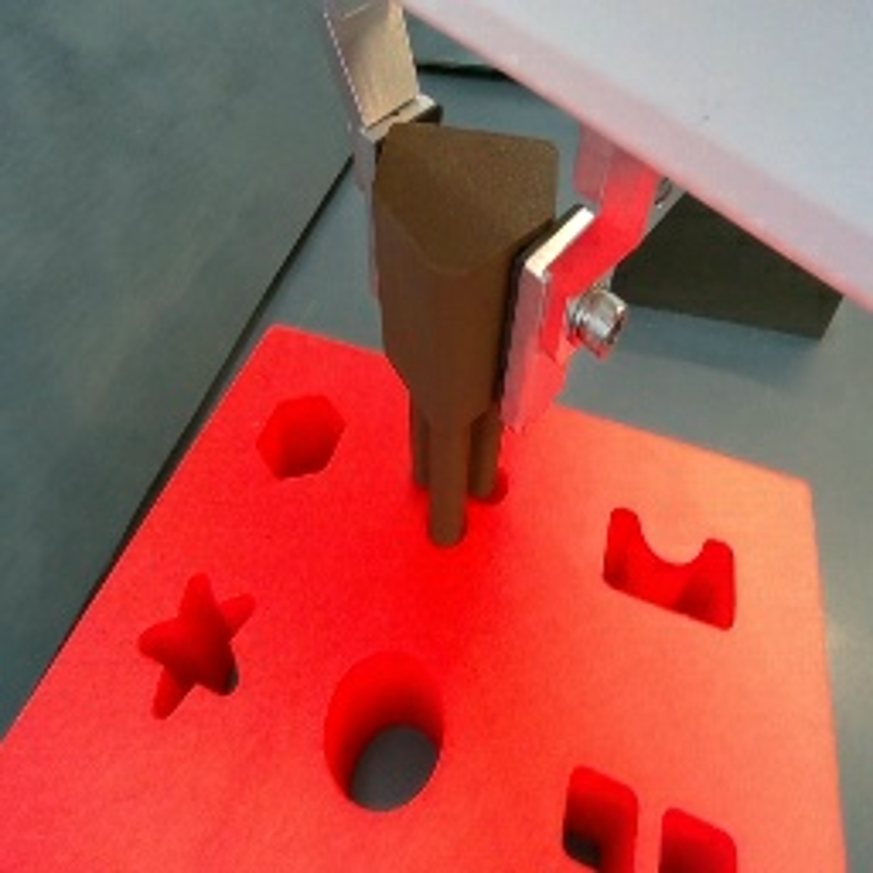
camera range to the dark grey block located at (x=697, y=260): 297 millimeters.
